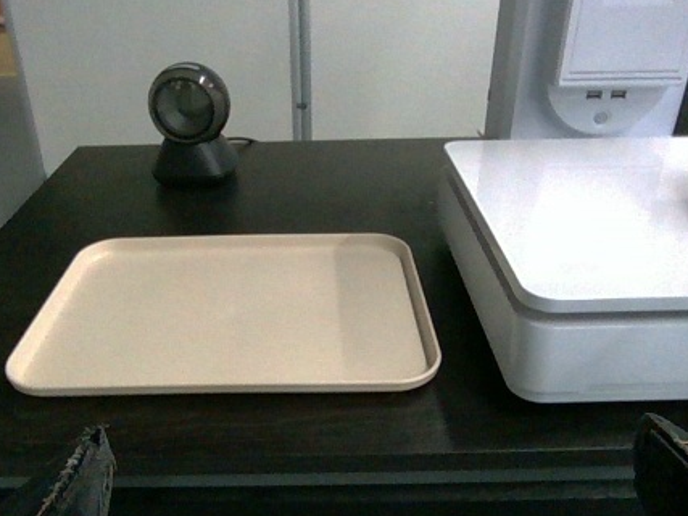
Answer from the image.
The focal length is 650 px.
1. From where this photo was taken, how far away is the spot at (84, 284) in mm? A rough figure will do. Reply in plain English.
Somewhere near 547 mm.
2. From this vantage point, how far off is the beige tray at (224, 313) in mm? A rough figure will do. Reply in plain English.
509 mm from the camera.
3. The spot at (567, 339) is less than 830 mm from camera, true?
Yes.
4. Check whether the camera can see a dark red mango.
No.
